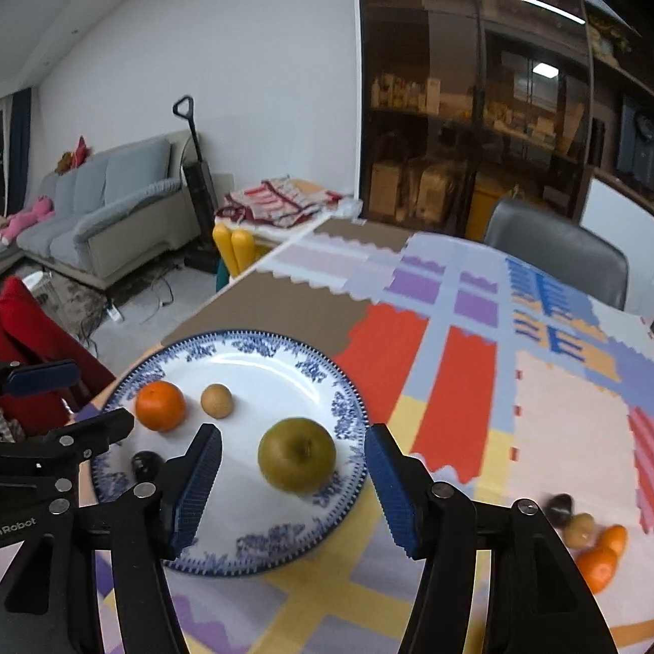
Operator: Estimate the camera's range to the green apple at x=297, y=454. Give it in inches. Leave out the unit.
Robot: 6.6
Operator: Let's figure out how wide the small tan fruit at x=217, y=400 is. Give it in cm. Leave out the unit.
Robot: 2.7
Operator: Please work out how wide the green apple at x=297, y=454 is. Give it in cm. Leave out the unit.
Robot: 4.7
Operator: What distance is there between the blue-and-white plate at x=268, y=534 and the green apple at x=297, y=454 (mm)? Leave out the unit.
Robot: 55
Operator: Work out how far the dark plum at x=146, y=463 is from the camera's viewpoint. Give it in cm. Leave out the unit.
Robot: 18.0
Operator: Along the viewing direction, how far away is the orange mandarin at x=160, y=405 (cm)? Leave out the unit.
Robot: 20.8
